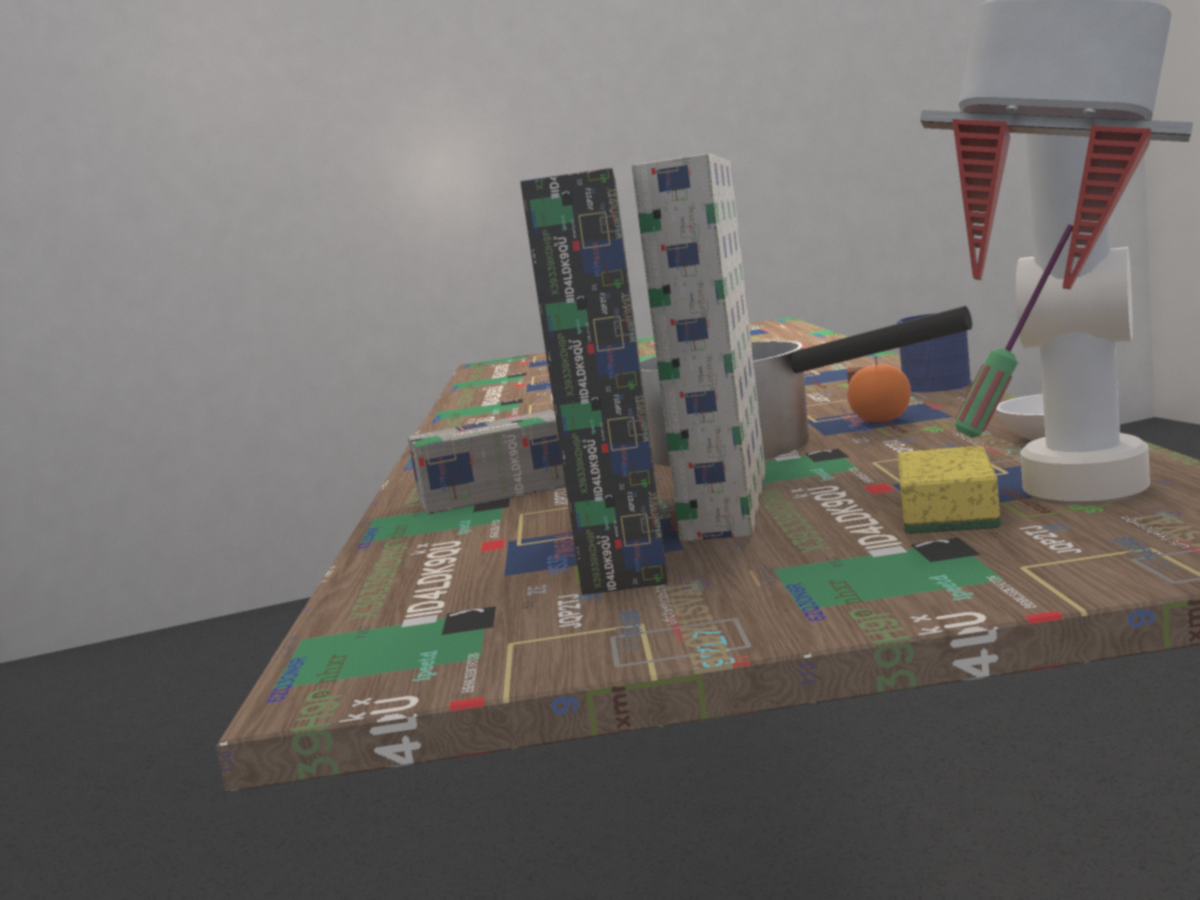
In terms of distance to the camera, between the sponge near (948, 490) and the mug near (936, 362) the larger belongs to the mug.
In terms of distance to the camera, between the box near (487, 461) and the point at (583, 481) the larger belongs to the box near (487, 461).
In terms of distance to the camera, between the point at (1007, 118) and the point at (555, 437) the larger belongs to the point at (555, 437).
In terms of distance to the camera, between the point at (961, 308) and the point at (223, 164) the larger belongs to the point at (223, 164).
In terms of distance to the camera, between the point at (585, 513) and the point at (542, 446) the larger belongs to the point at (542, 446).
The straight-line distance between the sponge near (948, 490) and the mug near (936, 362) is 539 mm.
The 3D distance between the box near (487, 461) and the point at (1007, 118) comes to 612 mm.
